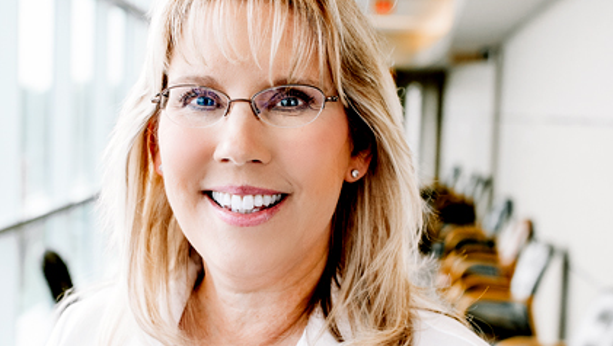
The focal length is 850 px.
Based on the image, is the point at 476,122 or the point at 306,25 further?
the point at 476,122

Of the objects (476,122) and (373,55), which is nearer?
(373,55)

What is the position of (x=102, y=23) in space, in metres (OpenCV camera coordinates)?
(-1.75, -1.28, 7.32)

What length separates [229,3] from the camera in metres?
1.20

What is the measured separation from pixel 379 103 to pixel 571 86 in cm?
525

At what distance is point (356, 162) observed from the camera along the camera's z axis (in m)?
1.32

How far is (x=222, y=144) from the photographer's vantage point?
1.20m

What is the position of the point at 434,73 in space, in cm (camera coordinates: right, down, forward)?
(225, -175, 1527)

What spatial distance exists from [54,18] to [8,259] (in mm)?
1850

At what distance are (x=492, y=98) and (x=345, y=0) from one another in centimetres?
926

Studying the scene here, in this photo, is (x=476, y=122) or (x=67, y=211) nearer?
(x=67, y=211)

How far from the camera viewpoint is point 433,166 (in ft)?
50.7

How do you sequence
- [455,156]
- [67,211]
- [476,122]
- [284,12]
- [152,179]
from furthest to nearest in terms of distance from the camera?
[455,156] > [476,122] > [67,211] > [152,179] > [284,12]

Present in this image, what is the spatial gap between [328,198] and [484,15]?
24.8 feet

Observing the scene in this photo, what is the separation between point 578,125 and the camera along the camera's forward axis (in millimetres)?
5858

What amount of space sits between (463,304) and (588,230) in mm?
969

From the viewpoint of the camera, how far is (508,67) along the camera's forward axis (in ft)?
31.1

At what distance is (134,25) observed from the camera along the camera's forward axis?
898cm

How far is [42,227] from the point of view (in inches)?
247

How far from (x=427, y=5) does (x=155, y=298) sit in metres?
12.4

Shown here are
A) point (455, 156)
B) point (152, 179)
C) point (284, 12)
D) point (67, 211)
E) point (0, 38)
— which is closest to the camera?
point (284, 12)

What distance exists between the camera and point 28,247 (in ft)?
19.0

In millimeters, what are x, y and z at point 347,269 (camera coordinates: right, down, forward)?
(64, 153, 1342)
